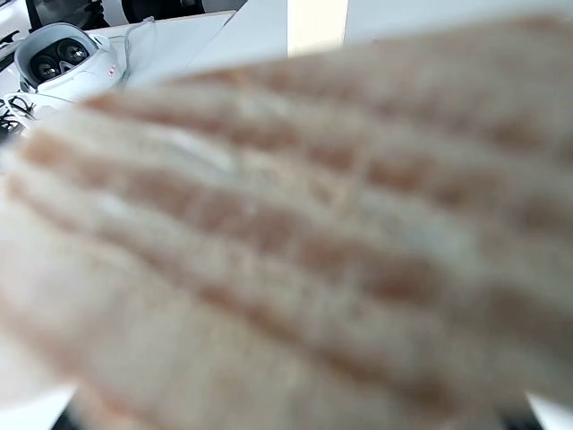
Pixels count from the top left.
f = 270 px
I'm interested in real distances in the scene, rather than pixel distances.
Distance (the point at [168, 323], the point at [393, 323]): 12.3 centimeters
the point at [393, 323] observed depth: 14.3 centimeters
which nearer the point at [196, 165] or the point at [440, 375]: The point at [440, 375]
